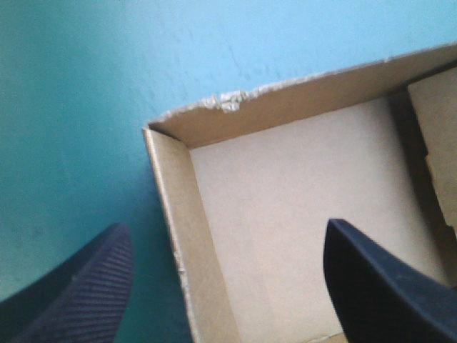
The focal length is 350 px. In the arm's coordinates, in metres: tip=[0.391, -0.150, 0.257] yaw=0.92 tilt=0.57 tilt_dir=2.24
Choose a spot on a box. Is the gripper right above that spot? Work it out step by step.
Box: pixel (254, 167)
Going straight down, the gripper lands at: (201, 234)
Error right in the image ≈ 0.047 m
Error up in the image ≈ 0.051 m
Image right, in the arm's axes = (cos(yaw), sin(yaw)) = (cos(0.92), sin(0.92)) = (0.606, 0.796)
Image up, in the arm's axes = (-sin(yaw), cos(yaw)) = (-0.796, 0.606)
Move = error right · image right + error up · image up = 0.047 · (0.606, 0.796) + 0.051 · (-0.796, 0.606) = (-0.012, 0.068) m
Goal = tip + move = (0.391, -0.150) + (-0.012, 0.068) = (0.379, -0.082) m
Length of the move = √((-0.012)² + 0.068²) = 0.069 m
Lined up (within 0.02 m)? 0.069 ≥ 0.02, so no
